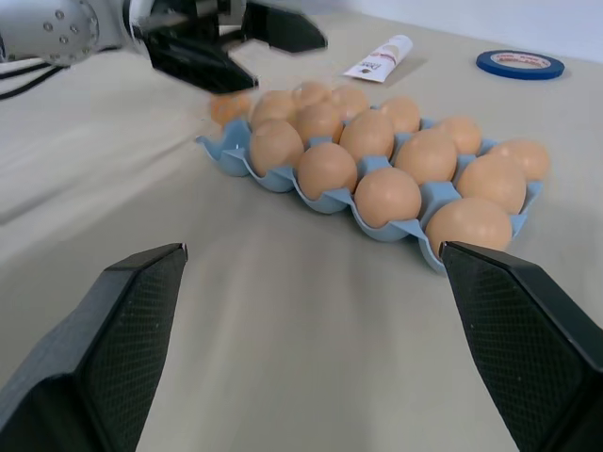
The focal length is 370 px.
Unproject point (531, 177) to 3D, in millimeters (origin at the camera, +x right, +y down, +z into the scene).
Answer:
(167, -34, 258)

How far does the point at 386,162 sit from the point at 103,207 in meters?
0.22

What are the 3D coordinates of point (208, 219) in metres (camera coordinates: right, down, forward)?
(-0.062, -0.004, 0.269)

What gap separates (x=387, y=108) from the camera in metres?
0.32

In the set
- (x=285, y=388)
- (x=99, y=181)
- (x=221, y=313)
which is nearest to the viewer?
(x=285, y=388)

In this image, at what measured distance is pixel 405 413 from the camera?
6.18 inches

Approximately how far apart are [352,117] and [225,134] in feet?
0.37

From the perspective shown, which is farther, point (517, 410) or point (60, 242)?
point (60, 242)

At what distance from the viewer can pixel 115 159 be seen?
344 mm

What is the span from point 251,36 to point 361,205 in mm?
167

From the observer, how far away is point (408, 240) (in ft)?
0.81

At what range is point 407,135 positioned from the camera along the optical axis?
290 millimetres

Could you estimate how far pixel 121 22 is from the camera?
275 millimetres

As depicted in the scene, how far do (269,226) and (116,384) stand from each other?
20.1 centimetres

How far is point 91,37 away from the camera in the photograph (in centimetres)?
27.9

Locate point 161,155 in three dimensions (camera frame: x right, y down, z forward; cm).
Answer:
(-12.4, -6.5, 34.7)

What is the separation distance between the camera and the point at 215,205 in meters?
0.28

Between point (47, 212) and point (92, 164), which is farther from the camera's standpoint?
point (92, 164)

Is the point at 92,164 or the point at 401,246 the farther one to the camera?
the point at 92,164

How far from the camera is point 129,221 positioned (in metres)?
0.27

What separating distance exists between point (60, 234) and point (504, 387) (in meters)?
0.28

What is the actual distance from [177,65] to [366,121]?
0.14 meters

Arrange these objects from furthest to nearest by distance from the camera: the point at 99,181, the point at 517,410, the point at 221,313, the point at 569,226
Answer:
the point at 99,181 > the point at 569,226 > the point at 221,313 > the point at 517,410
